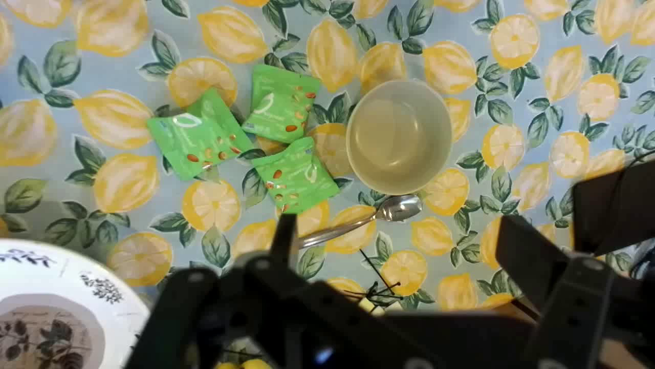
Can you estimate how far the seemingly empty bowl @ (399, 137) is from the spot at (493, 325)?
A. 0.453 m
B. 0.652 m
A
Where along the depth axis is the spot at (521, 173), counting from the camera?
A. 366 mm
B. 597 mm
B
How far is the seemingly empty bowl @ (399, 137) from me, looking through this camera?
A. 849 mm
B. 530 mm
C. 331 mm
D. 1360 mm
B
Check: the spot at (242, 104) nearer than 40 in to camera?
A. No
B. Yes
B
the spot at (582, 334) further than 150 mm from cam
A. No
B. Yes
A
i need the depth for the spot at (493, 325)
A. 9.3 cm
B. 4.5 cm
A
